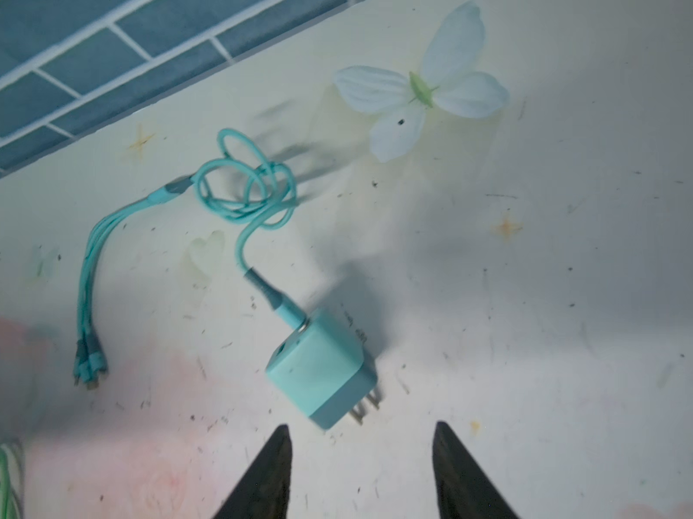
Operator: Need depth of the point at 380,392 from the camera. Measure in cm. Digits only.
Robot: 16.7
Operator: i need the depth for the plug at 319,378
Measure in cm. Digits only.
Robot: 14.5
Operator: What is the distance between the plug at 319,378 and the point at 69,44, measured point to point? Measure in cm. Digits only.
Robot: 34.1
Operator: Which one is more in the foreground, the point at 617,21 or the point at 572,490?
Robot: point at 572,490
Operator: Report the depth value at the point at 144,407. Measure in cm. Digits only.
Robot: 22.1
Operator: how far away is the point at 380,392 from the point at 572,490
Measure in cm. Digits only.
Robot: 10.0
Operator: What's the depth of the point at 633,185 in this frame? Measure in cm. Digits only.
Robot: 14.8
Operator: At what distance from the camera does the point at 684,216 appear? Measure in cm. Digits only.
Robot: 13.8
